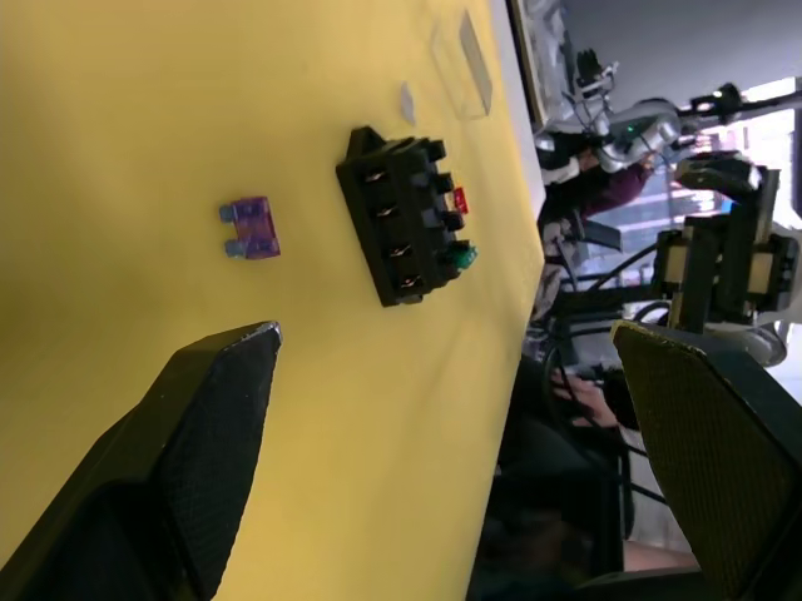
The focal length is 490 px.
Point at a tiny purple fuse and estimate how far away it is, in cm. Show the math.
Location: (248, 213)
Opposite edges: (243, 198), (253, 258)
Size in pixels = √((253 - 243)² + (258 - 198)²) = 61 px
Real size ≈ 1.8 cm
Distance = focal length × real size / size in pixels = 490 × 1.8 / 61 = 14.5 cm
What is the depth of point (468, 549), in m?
0.260
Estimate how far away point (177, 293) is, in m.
0.125
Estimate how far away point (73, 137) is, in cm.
10.6
